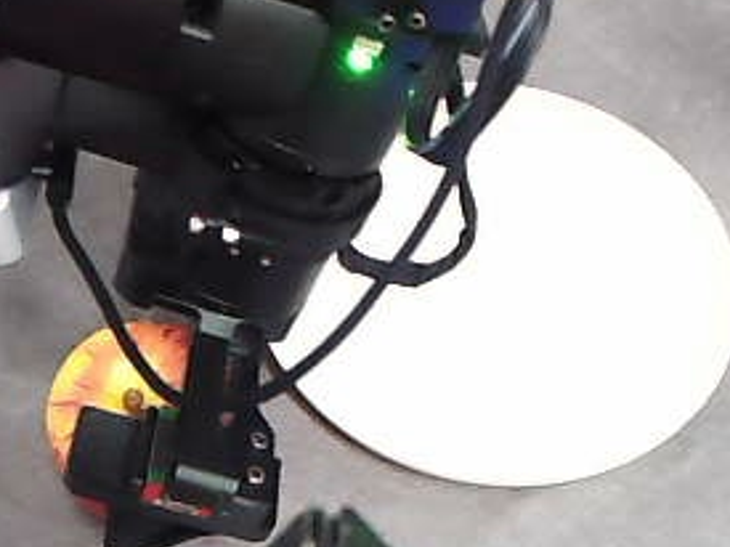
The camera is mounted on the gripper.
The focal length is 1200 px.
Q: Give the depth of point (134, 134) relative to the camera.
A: Roughly 12.8 inches.
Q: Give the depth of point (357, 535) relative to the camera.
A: Roughly 4.8 inches.
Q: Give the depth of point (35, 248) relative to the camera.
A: Roughly 20.5 inches.
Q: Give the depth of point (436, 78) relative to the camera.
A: Roughly 12.0 inches.
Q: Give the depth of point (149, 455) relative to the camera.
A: Roughly 15.3 inches.
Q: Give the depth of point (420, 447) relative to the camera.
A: Roughly 18.3 inches.
